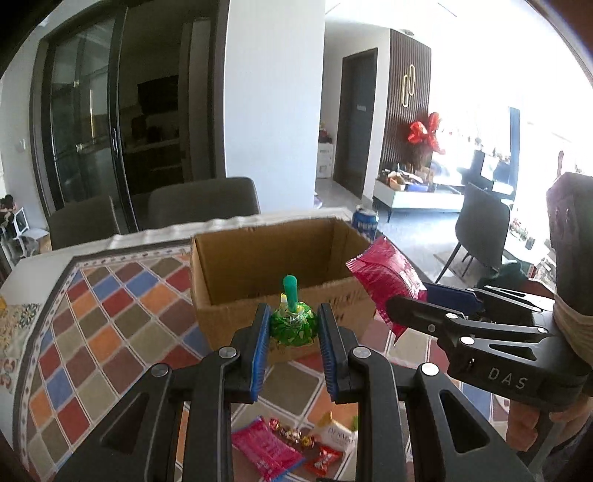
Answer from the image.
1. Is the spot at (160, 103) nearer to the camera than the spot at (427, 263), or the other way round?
spot at (427, 263)
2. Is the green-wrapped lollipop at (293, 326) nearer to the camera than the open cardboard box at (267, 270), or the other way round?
green-wrapped lollipop
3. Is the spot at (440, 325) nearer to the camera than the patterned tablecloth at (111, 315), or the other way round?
spot at (440, 325)
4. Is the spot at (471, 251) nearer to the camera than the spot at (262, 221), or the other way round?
spot at (262, 221)
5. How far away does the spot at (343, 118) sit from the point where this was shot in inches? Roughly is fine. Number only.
119
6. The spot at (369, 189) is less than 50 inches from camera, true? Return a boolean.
False
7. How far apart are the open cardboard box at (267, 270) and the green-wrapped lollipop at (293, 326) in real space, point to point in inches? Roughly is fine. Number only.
11
